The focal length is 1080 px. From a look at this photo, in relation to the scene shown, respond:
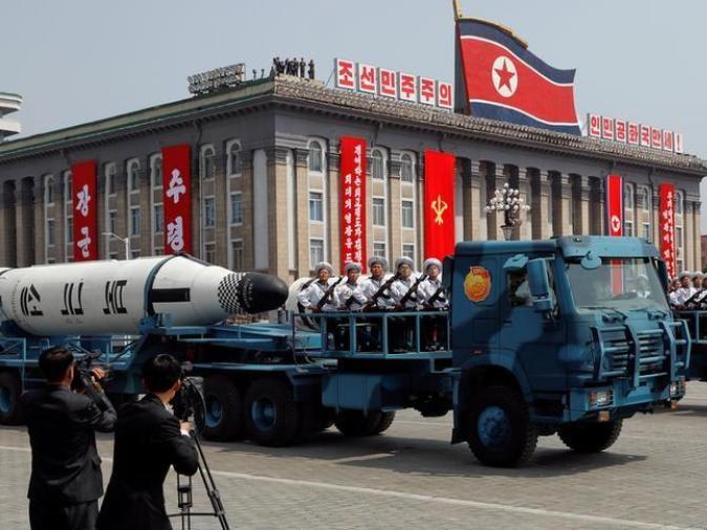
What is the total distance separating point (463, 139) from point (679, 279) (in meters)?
48.7

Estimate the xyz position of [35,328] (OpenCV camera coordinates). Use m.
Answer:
(-6.55, 1.30, 22.22)

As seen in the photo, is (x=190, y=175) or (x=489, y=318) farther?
(x=190, y=175)

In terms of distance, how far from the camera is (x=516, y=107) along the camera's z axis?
2849 inches

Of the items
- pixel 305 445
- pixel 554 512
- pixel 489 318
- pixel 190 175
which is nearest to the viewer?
pixel 554 512

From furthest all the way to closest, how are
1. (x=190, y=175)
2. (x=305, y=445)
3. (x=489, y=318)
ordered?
(x=190, y=175), (x=305, y=445), (x=489, y=318)

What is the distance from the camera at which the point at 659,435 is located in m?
17.5

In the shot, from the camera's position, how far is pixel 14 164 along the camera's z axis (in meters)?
77.2

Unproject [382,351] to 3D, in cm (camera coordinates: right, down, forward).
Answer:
(43, 126, 1574)

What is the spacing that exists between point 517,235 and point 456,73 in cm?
1338

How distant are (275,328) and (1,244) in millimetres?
66042

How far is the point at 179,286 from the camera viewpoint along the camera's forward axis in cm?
1939

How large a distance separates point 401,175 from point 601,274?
54.1 meters

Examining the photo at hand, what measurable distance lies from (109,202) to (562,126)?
31.7 metres

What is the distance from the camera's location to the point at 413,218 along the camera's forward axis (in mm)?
69205

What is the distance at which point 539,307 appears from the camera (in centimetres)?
1340

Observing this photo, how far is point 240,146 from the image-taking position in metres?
62.3

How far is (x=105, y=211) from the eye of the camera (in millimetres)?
70867

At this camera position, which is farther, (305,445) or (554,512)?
(305,445)

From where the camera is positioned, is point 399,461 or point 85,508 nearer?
point 85,508

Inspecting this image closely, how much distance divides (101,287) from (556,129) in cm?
5910

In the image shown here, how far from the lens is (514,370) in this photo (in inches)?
548

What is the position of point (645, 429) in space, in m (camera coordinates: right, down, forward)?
(4.96, 2.80, 18.37)
